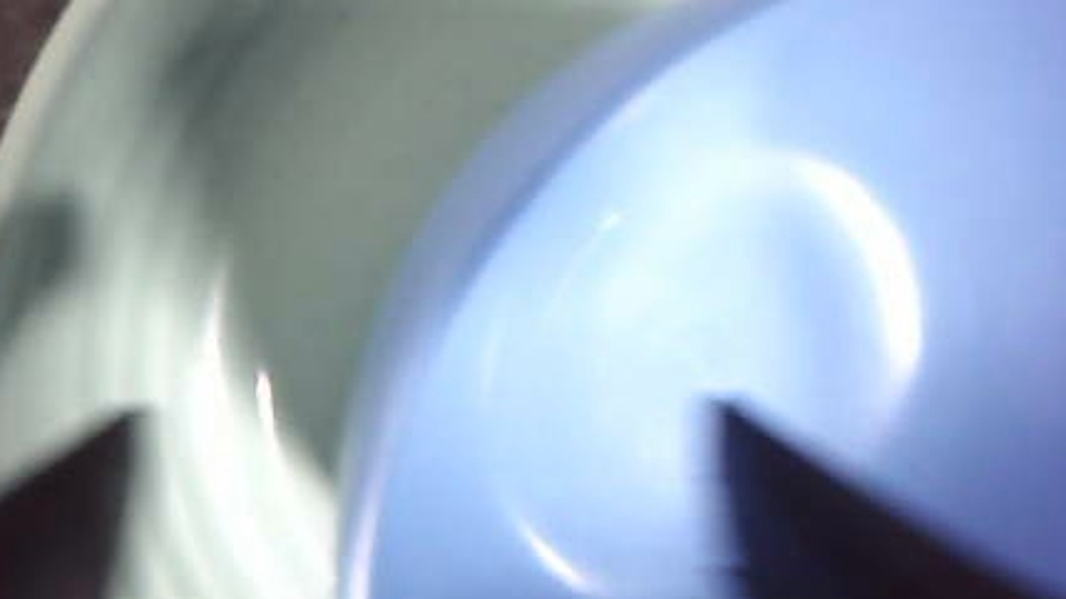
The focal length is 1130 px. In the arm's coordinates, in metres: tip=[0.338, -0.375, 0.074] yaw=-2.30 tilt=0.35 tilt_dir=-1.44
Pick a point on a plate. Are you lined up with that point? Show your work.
Plate: pixel (264, 58)
Spot straight below the gripper: (375, 343)
Gap right in the picture ≈ -0.015 m
Gap up in the picture ≈ 0.040 m
Picture right, in the arm's axes = (cos(yaw), sin(yaw)) = (cos(-2.30), sin(-2.30)) = (-0.666, -0.746)
Picture up, in the arm's axes = (-sin(yaw), cos(yaw)) = (0.746, -0.666)
Move = gap right * picture right + gap up * picture up = -0.015 * (-0.666, -0.746) + 0.040 * (0.746, -0.666) = (0.040, -0.015) m
New position = tip + move = (0.338, -0.375) + (0.040, -0.015) = (0.378, -0.390) m
Length of the move = sqrt(0.040^2 + (-0.015)^2) = 0.043 m
Lined up (within 0.02 m)? 0.043 >= 0.02, so no
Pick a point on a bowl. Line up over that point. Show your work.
Bowl: pixel (813, 384)
Spot straight below the gripper: (375, 343)
Gap right in the picture ≈ 0.072 m
Gap up in the picture ≈ -0.013 m
Picture right, in the arm's axes = (cos(yaw), sin(yaw)) = (cos(-2.30), sin(-2.30)) = (-0.666, -0.746)
Picture up, in the arm's axes = (-sin(yaw), cos(yaw)) = (0.746, -0.666)
Move = gap right * picture right + gap up * picture up = 0.072 * (-0.666, -0.746) + (-0.013) * (0.746, -0.666) = (-0.058, -0.045) m
New position = tip + move = (0.338, -0.375) + (-0.058, -0.045) = (0.280, -0.420) m
Length of the move = sqrt((-0.058)^2 + (-0.045)^2) = 0.073 m
Lined up before moving (within 0.02 m)? 0.073 >= 0.02, so no
